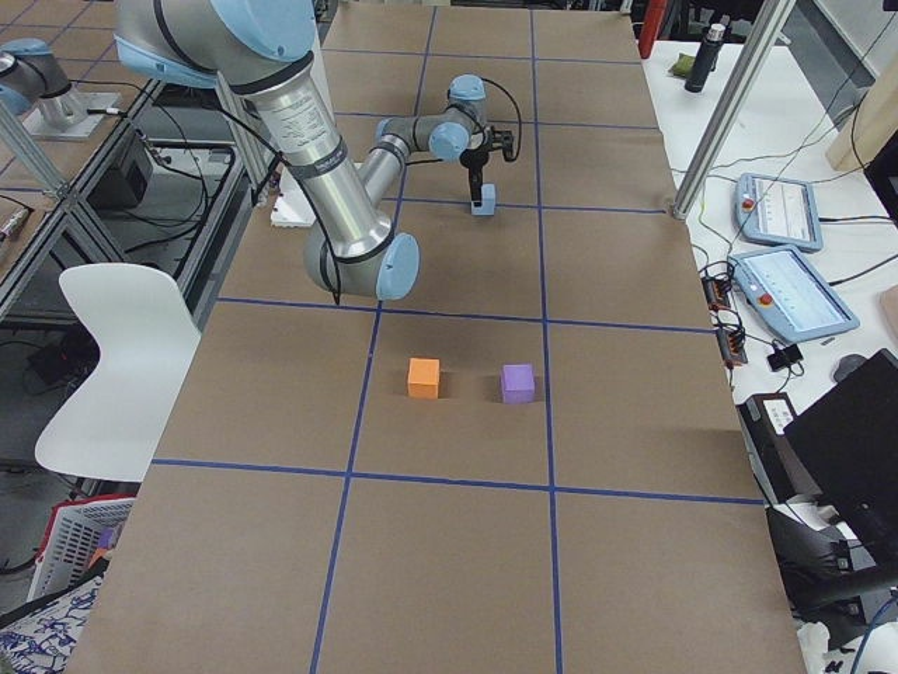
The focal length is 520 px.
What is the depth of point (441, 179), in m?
1.53
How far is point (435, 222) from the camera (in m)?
1.43
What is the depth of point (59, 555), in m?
1.58
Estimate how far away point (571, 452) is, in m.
1.05
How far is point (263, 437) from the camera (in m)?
1.06
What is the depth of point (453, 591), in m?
0.90
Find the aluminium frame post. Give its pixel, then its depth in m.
(769, 25), 1.021 m
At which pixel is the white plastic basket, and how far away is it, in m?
(69, 541), 1.610 m
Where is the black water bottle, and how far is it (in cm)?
(706, 61), 190.8 cm
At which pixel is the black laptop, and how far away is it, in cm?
(848, 441), 86.6 cm
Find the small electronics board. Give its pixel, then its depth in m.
(728, 327), 1.300 m
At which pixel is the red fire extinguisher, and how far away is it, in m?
(653, 21), 1.993 m
